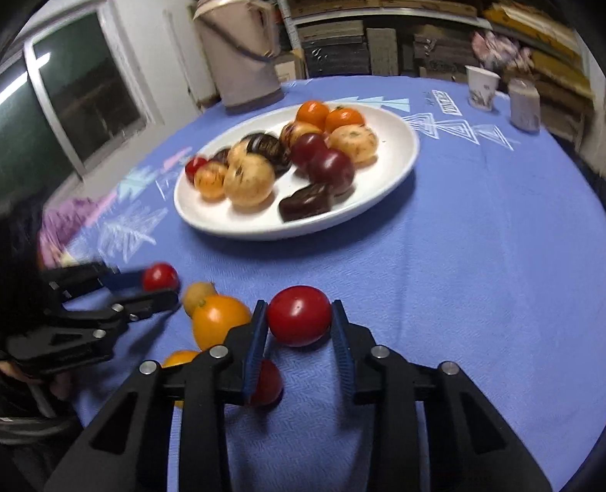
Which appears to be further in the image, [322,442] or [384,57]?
[384,57]

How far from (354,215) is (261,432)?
146 millimetres

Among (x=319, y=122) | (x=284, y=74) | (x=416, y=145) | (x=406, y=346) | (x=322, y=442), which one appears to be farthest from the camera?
(x=284, y=74)

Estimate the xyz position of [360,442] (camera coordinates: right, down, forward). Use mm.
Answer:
(29, 97, 84)

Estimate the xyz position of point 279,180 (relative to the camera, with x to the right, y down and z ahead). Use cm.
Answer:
(-2.4, -6.7, 23.4)

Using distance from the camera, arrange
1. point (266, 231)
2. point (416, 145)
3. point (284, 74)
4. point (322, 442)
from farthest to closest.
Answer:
1. point (284, 74)
2. point (416, 145)
3. point (266, 231)
4. point (322, 442)

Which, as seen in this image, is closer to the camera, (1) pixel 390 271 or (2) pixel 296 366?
(2) pixel 296 366

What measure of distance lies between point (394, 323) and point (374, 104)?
396 millimetres

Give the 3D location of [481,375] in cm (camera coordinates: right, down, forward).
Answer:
(9.9, 7.0, 8.7)

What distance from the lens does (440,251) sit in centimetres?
14.7

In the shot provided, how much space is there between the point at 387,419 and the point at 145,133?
159.1cm

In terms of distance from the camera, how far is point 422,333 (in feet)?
0.379

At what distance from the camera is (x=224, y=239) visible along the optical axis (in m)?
0.203

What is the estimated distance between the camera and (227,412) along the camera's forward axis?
10.6 centimetres

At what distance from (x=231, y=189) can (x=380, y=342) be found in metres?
0.161

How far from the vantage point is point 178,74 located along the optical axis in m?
1.088

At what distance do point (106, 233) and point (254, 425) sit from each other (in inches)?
14.28

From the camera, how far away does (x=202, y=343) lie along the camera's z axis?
11.3cm

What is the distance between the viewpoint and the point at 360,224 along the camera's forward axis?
0.592ft

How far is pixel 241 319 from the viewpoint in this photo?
11.7cm

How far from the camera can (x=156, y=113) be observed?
111.1cm

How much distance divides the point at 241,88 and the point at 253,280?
19.58 inches

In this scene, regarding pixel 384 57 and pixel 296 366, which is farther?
pixel 384 57
